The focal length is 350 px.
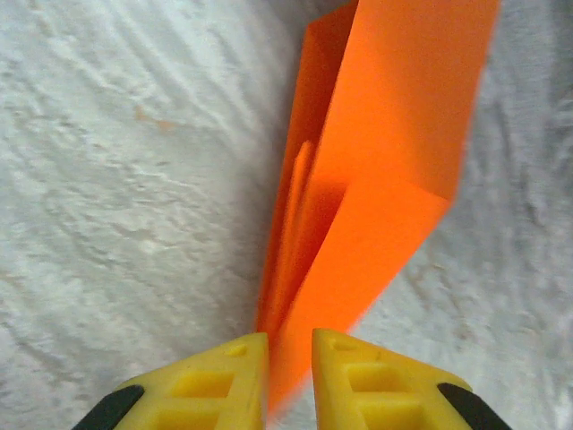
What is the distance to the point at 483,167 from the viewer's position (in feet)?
0.572

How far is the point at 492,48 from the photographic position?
16.6 cm

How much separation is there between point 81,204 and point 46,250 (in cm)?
1.6

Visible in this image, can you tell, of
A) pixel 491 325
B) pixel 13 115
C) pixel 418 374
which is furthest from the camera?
pixel 491 325

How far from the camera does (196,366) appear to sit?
0.072 m

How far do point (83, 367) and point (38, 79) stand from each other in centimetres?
8.6

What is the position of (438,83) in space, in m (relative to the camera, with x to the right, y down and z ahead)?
(0.061, -0.054, 0.141)

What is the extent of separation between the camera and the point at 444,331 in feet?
0.586

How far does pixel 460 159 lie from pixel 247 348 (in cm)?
13.3

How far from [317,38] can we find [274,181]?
0.173 ft

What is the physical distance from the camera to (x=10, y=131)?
9.3cm

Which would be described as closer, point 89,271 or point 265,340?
point 265,340

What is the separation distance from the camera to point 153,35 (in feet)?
0.344

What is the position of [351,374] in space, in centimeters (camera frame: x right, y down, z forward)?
(1.3, 3.2, 7.1)

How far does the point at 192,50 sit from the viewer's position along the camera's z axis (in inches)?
4.34

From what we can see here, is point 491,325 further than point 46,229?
Yes

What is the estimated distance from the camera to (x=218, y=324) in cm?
12.6

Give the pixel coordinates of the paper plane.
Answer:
(376,152)
